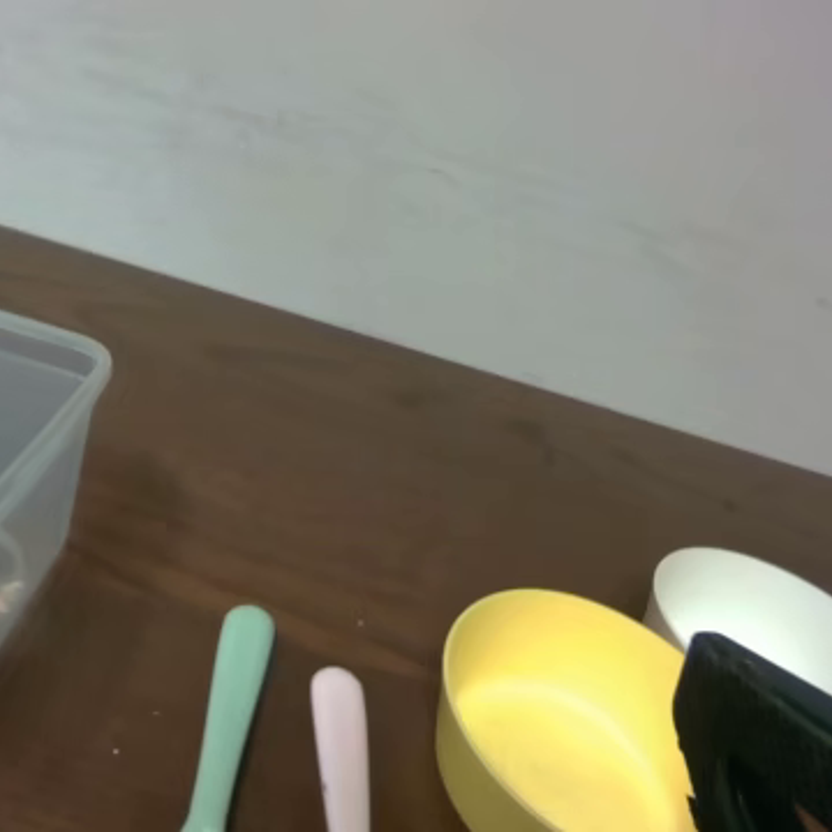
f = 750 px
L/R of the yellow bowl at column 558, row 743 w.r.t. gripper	right
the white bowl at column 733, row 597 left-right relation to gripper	right
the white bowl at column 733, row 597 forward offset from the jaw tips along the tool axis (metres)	0.241
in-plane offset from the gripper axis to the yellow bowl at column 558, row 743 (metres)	0.104 to the right; 0.184 down
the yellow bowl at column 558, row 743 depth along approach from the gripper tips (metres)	0.156
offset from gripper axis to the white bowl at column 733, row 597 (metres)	0.219 to the right; 0.176 down
